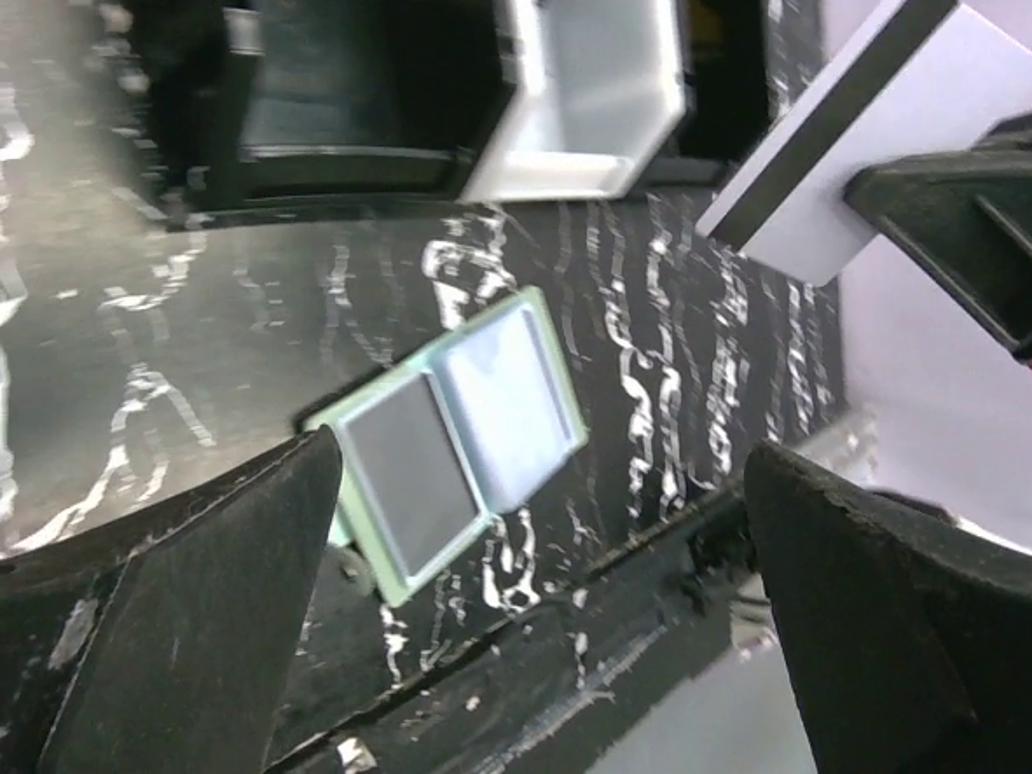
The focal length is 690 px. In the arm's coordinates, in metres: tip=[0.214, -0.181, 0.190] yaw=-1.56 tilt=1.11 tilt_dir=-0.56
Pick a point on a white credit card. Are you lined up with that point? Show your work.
White credit card: pixel (929, 74)
Spot straight below the gripper: (213, 402)
Gap right in the image ≈ 0.091 m
Gap up in the image ≈ 0.093 m
Image right, in the arm's axes = (cos(yaw), sin(yaw)) = (cos(-1.56), sin(-1.56)) = (0.011, -1.000)
Image up, in the arm's axes = (-sin(yaw), cos(yaw)) = (1.000, 0.011)
Move = gap right × image right + gap up × image up = 0.091 × (0.011, -1.000) + 0.093 × (1.000, 0.011) = (0.094, -0.090) m
New position = tip + move = (0.214, -0.181) + (0.094, -0.090) = (0.308, -0.271) m
Length of the move = √(0.094² + (-0.090)²) = 0.130 m
Lined up (within 0.02 m)? 0.130 ≥ 0.02, so no
